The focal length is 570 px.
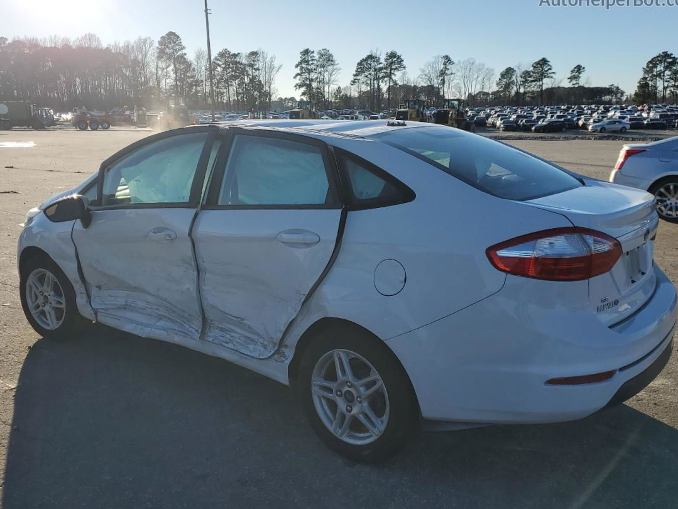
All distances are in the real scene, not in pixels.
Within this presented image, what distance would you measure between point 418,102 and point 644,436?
6383 cm

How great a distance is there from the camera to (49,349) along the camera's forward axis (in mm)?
4241

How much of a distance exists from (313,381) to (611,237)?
1.53 metres

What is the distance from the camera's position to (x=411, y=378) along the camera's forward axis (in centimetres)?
251

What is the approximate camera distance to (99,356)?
412 cm

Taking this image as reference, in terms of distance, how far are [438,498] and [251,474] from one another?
34.8 inches

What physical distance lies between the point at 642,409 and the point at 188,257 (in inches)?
109

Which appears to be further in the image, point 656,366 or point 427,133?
point 427,133

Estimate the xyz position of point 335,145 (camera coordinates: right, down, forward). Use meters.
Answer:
(-0.02, -0.55, 2.91)

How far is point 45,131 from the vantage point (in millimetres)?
52404

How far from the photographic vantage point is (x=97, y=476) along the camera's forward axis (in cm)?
274

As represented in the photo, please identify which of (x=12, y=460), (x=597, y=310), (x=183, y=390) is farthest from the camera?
(x=183, y=390)

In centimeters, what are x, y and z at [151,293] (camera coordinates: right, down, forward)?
(-118, 24, 360)

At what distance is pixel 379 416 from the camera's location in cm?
277

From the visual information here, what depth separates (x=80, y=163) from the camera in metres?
18.9

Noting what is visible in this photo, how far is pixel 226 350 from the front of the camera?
3232mm

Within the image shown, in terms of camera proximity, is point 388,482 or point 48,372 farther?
point 48,372

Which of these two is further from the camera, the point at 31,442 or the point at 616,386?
the point at 31,442

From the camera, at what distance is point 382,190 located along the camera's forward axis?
8.73 feet

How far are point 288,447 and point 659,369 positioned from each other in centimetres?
184

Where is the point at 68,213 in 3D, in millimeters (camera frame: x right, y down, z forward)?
(-1849, -282, 3921)

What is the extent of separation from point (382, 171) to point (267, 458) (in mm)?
1527

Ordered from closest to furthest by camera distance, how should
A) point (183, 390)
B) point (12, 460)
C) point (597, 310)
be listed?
point (597, 310)
point (12, 460)
point (183, 390)
